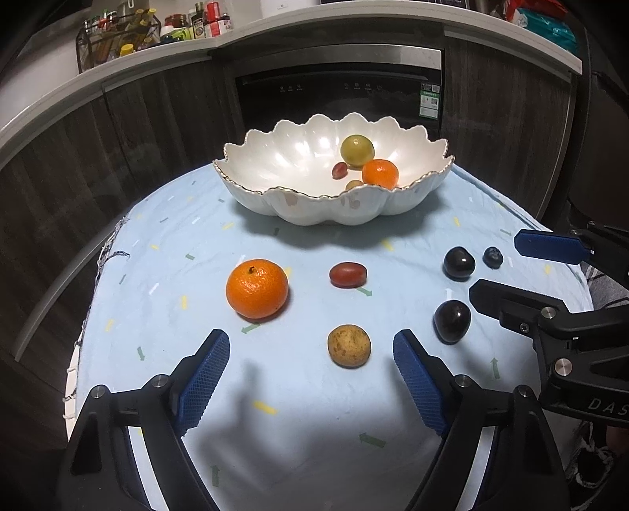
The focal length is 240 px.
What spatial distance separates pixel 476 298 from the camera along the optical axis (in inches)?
3.96

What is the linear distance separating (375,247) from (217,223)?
183 mm

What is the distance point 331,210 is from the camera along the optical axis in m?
0.188

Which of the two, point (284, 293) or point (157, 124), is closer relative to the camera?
point (284, 293)

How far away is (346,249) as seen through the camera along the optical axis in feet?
0.715

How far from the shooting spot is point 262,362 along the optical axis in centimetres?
15.0

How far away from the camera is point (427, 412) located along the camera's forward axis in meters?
0.069

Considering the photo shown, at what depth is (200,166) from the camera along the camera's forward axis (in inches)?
25.17

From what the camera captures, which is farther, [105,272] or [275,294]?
[105,272]

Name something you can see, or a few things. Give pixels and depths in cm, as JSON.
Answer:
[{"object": "small table", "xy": [299, 400], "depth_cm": 12.9}, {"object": "tan round fruit", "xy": [350, 346], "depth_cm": 13.2}, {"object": "white bowl", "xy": [252, 192], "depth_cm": 19.4}]

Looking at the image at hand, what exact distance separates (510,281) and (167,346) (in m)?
0.303

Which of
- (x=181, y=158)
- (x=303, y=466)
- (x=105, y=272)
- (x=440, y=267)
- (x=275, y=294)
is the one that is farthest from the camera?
(x=181, y=158)

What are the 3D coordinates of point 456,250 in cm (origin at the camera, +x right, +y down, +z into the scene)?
(12.1, -1.4, 17.5)

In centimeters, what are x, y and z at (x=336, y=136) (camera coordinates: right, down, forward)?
(4.2, -21.8, 35.8)

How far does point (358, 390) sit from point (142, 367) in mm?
164

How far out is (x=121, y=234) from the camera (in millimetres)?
280

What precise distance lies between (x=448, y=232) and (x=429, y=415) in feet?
0.667

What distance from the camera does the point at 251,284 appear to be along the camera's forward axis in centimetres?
15.9
